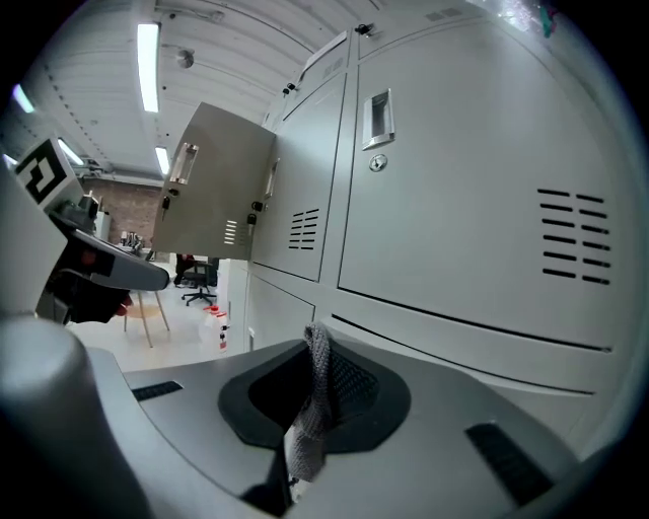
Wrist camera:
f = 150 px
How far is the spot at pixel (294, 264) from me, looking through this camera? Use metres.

0.236 metres or so.

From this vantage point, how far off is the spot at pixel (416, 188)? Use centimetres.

11.6 centimetres.

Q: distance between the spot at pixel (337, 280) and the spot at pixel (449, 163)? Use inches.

Around 6.2 inches.

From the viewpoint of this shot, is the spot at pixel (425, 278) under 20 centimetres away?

yes

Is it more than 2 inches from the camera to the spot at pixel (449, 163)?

yes

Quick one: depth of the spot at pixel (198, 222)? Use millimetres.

Approximately 299 millimetres.

